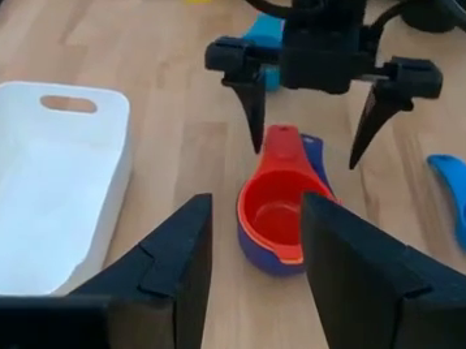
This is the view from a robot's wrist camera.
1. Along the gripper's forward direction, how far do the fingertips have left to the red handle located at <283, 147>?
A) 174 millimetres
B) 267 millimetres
B
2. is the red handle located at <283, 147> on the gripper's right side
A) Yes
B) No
A
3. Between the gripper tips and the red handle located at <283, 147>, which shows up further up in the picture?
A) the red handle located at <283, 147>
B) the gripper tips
A
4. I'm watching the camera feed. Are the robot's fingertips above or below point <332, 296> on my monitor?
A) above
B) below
A
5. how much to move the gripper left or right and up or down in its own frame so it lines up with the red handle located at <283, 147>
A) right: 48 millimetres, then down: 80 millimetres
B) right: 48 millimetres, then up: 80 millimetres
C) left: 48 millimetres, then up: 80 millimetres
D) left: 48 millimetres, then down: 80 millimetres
A
